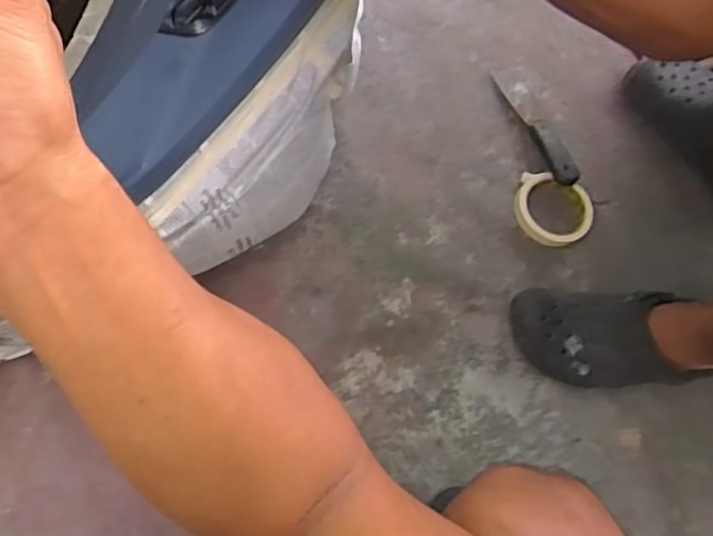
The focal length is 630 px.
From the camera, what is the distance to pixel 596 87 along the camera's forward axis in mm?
944

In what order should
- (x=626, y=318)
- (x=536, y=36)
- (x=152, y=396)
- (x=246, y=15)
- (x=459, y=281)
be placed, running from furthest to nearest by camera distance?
(x=536, y=36)
(x=459, y=281)
(x=626, y=318)
(x=246, y=15)
(x=152, y=396)

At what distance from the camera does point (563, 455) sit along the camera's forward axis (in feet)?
2.62

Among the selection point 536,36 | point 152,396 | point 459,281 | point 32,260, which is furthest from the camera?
point 536,36

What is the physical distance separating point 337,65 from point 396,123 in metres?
0.24

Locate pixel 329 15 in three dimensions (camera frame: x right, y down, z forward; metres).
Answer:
(-0.031, -0.283, 0.680)

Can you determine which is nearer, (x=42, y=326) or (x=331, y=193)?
(x=42, y=326)

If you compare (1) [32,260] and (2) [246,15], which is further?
(2) [246,15]

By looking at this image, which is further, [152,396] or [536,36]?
[536,36]

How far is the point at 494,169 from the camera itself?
34.87 inches

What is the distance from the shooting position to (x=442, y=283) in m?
0.83

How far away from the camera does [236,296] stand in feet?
2.57

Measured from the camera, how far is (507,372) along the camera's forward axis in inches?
31.99

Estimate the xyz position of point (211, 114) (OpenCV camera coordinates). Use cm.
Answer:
(-14.3, -15.1, 59.3)

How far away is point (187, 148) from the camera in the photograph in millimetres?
584

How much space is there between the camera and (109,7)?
0.32 m

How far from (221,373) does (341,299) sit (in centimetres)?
52.4

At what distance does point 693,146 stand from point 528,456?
497mm

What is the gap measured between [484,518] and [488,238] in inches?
20.78

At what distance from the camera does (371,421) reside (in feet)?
2.52

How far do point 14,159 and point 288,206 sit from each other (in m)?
0.50

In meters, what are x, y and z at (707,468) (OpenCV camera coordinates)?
(0.403, 0.229, 0.831)

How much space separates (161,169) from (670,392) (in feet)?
2.17
